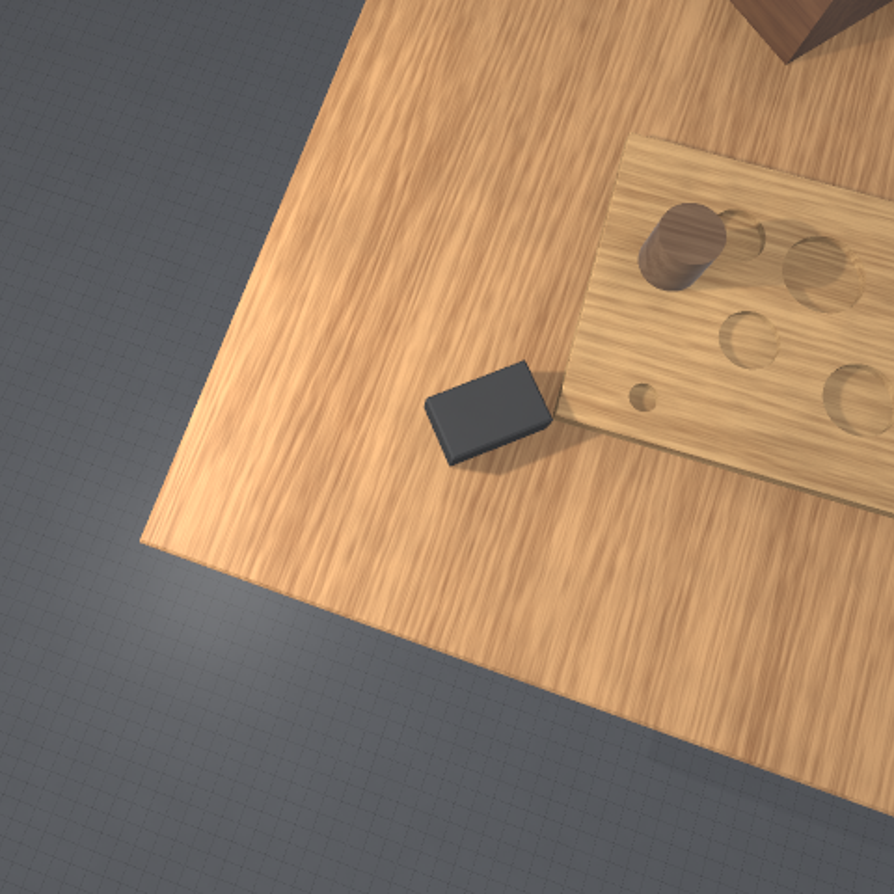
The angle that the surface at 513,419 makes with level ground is 0 deg.
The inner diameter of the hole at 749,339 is 3.8 cm.
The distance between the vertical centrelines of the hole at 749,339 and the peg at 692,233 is 6.8 cm.
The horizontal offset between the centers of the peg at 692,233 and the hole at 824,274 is 9.6 cm.
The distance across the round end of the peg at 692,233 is 3.9 cm.
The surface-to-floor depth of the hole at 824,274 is 0.8 cm.
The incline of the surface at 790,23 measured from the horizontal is 90 deg.
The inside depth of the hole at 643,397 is 0.6 cm.
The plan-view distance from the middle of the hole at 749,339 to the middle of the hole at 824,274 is 6.7 cm.
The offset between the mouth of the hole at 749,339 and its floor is 0.5 cm.
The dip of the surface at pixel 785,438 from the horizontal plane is 0 deg.
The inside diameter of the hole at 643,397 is 1.8 cm.
